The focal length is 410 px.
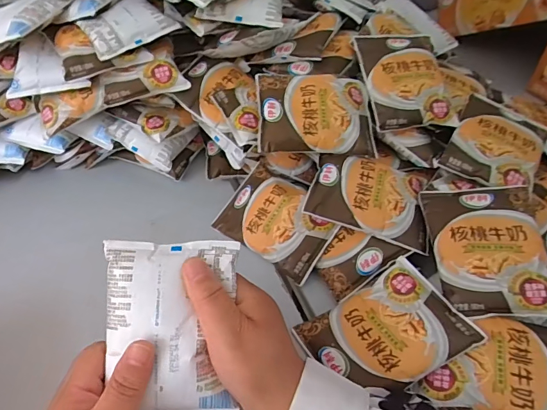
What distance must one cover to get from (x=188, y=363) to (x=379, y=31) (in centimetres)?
45.4

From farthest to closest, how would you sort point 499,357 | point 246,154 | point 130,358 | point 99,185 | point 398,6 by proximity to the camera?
point 398,6 → point 99,185 → point 246,154 → point 499,357 → point 130,358

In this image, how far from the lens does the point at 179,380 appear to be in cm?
27.4

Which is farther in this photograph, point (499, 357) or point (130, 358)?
point (499, 357)

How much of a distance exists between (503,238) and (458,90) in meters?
0.21

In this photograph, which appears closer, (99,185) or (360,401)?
(360,401)

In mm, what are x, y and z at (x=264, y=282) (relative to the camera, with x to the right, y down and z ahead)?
(-10, 81, 430)

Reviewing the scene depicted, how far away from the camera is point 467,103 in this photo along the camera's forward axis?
19.96 inches

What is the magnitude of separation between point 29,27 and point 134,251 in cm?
30.4

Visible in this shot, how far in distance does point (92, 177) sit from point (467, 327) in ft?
1.60

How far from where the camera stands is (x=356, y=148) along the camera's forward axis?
1.473 feet

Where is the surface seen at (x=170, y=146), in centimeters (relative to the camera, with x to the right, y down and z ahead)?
(-13.4, -7.6, 52.2)

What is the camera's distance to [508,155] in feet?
1.49

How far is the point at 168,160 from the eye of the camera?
511 mm

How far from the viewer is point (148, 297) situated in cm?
27.9

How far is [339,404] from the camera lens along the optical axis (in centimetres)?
27.2

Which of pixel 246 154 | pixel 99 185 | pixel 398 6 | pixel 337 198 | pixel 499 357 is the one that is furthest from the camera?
pixel 398 6

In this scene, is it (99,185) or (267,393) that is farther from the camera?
(99,185)

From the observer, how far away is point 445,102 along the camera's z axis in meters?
0.48

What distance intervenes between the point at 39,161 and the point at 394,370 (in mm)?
505

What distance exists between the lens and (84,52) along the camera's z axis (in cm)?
43.4

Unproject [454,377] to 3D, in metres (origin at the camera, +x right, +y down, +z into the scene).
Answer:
(0.147, 0.141, 0.344)

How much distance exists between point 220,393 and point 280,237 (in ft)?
0.61
